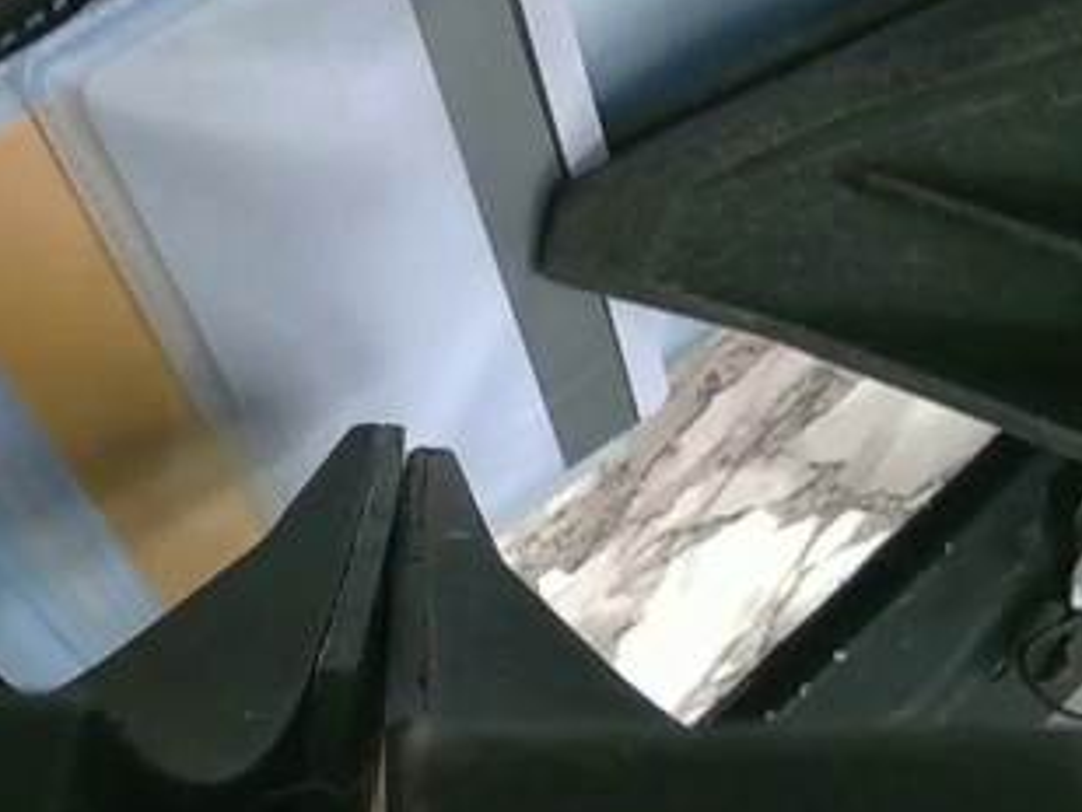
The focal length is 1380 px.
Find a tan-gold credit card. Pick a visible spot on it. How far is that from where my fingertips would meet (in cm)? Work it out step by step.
Where the fingertips would meet: at (391, 480), depth ≈ 14.9 cm
Tan-gold credit card: at (1, 229), depth ≈ 13.0 cm
Ahead = object depth − fingertip depth = 13.0 − 14.9 = -1.9 cm
Right of the fingertips ≈ -3.6 cm
Down from the fingertips ≈ -2.6 cm
Straight-line distance = √(ahead² + right² + down²) = √((-1.9)² + (-3.6)² + (-2.6)²) = 4.8 cm
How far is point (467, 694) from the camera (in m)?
0.079
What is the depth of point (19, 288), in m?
0.134
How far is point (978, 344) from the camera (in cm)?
16.5
